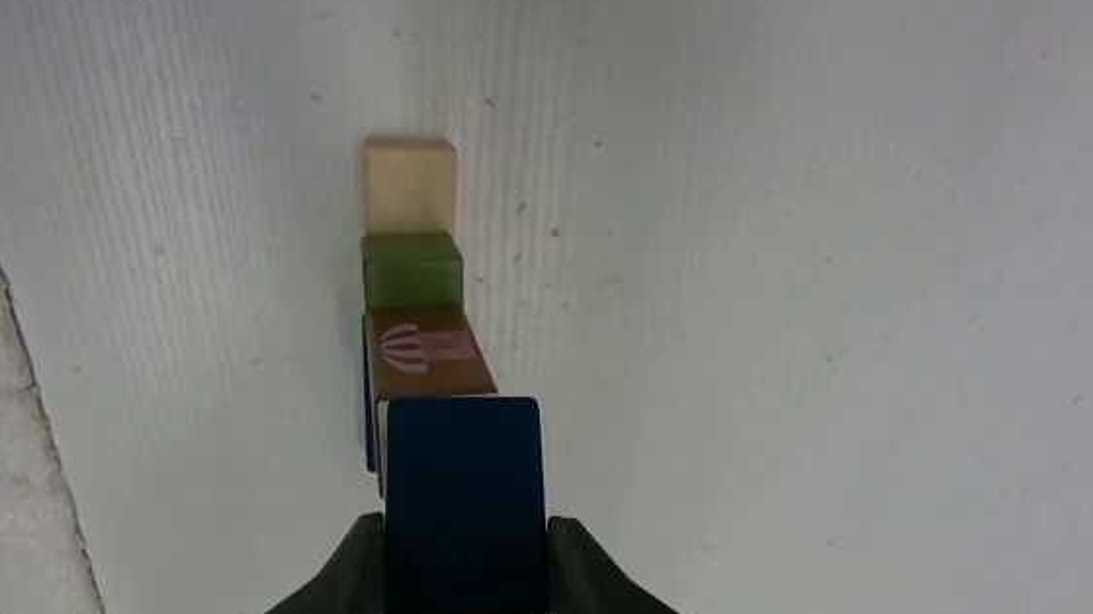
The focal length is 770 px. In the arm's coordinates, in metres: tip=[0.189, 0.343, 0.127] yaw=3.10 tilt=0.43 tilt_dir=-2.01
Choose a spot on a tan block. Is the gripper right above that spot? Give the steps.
Tan block: at (409, 175)
Going straight down, the gripper lands at: (475, 513)
Gap right in the image ≈ 0.000 m
Gap up in the image ≈ 0.041 m
Image right, in the arm's axes = (cos(yaw), sin(yaw)) = (cos(3.10), sin(3.10)) = (-0.999, 0.042)
Image up, in the arm's axes = (-sin(yaw), cos(yaw)) = (-0.042, -0.999)
Move = gap right · image right + gap up · image up = 0.000 · (-0.999, 0.042) + 0.041 · (-0.042, -0.999) = (-0.002, -0.041) m
Target = tip + move = (0.189, 0.343) + (-0.002, -0.041) = (0.187, 0.302) m
Length of the move = √((-0.002)² + (-0.041)²) = 0.041 m
Lined up (within 0.02 m)? 0.041 ≥ 0.02, so no
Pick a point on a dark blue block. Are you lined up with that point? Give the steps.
Dark blue block: at (464, 487)
Going straight down, the gripper lands at: (475, 513)
Gap right in the image ≈ -0.003 m
Gap up in the image ≈ 0.012 m
Image right, in the arm's axes = (cos(yaw), sin(yaw)) = (cos(3.10), sin(3.10)) = (-0.999, 0.042)
Image up, in the arm's axes = (-sin(yaw), cos(yaw)) = (-0.042, -0.999)
Move = gap right · image right + gap up · image up = -0.003 · (-0.999, 0.042) + 0.012 · (-0.042, -0.999) = (0.002, -0.012) m
Target = tip + move = (0.189, 0.343) + (0.002, -0.012) = (0.191, 0.331) m
Length of the move = √(0.002² + (-0.012)²) = 0.012 m
Lined up (within 0.02 m)? 0.012 < 0.02, so yes
